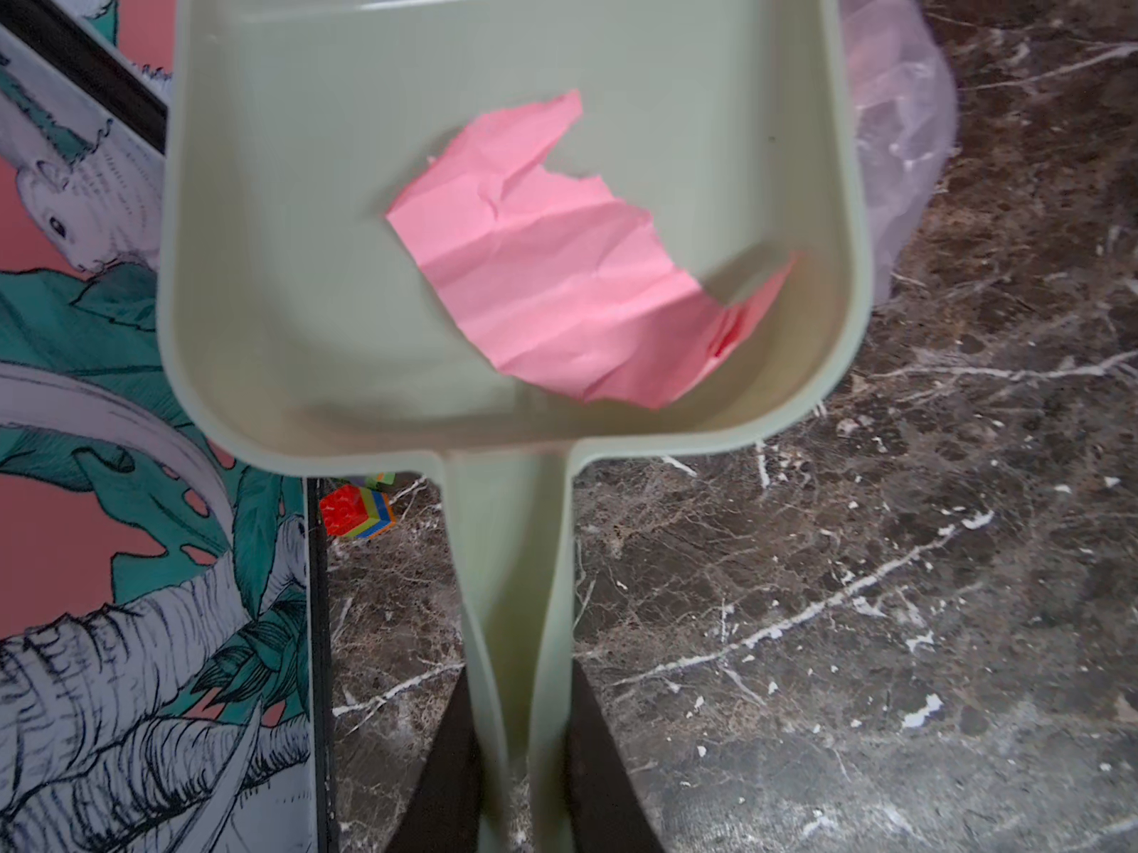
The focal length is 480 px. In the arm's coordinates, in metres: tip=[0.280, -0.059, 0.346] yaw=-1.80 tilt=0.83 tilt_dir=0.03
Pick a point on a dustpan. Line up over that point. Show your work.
Dustpan: pixel (267, 222)
Spot straight below the gripper: (627, 610)
Error right in the image ≈ -0.049 m
Error up in the image ≈ 0.091 m
Image right, in the arm's axes = (cos(yaw), sin(yaw)) = (cos(-1.80), sin(-1.80)) = (-0.227, -0.974)
Image up, in the arm's axes = (-sin(yaw), cos(yaw)) = (0.974, -0.227)
Move = error right * image right + error up * image up = -0.049 * (-0.227, -0.974) + 0.091 * (0.974, -0.227) = (0.100, 0.027) m
Target = tip + move = (0.280, -0.059) + (0.100, 0.027) = (0.380, -0.032) m
Length of the move = sqrt(0.100^2 + 0.027^2) = 0.104 m
Lined up already (within 0.02 m)? 0.104 >= 0.02, so no
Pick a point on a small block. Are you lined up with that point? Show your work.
Small block: pixel (359, 510)
Spot straight below the gripper: (627, 610)
Error right in the image ≈ -0.226 m
Error up in the image ≈ 0.082 m
Image right, in the arm's axes = (cos(yaw), sin(yaw)) = (cos(-1.80), sin(-1.80)) = (-0.227, -0.974)
Image up, in the arm's axes = (-sin(yaw), cos(yaw)) = (0.974, -0.227)
Move = error right * image right + error up * image up = -0.226 * (-0.227, -0.974) + 0.082 * (0.974, -0.227) = (0.131, 0.202) m
Target = tip + move = (0.280, -0.059) + (0.131, 0.202) = (0.411, 0.143) m
Length of the move = sqrt(0.131^2 + 0.202^2) = 0.241 m
Lined up (within 0.02 m)? 0.241 >= 0.02, so no
